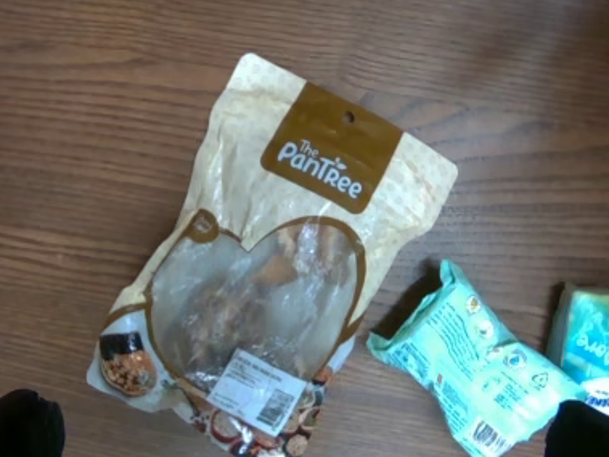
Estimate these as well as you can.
<question>From the camera, how far is point (355,4)?
(a) 34 cm (b) 22 cm (c) 51 cm (d) 15 cm</question>
<answer>a</answer>
<question>What is the depth value of point (513,393)?
(a) 11 cm (b) 18 cm (c) 31 cm</question>
<answer>c</answer>
<question>Is point (44,123) at less than 20 cm from the camera?
(a) Yes (b) No</question>
<answer>b</answer>
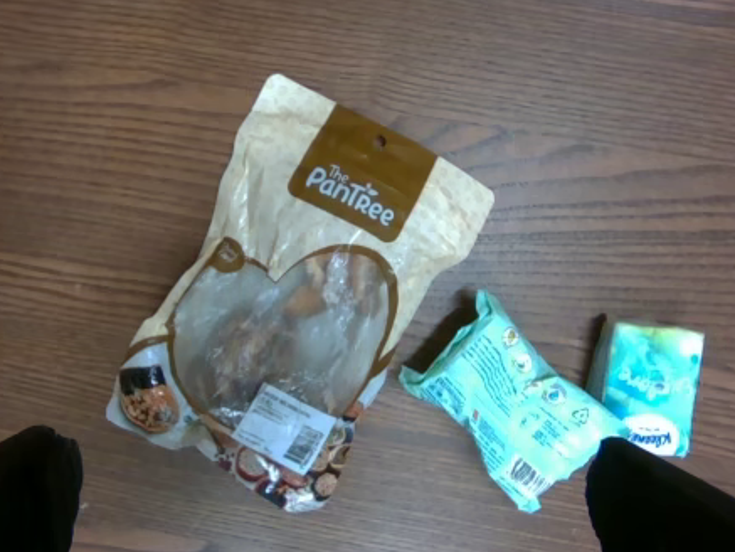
<question>From the camera, how far is point (276,310)?
(a) 16 cm (b) 31 cm</question>
<answer>b</answer>
<question>What is the depth value of point (147,307)?
(a) 33 cm (b) 121 cm (c) 51 cm (d) 79 cm</question>
<answer>a</answer>
<question>Is point (729,435) at less than 20 cm from the camera?
(a) Yes (b) No</question>
<answer>b</answer>
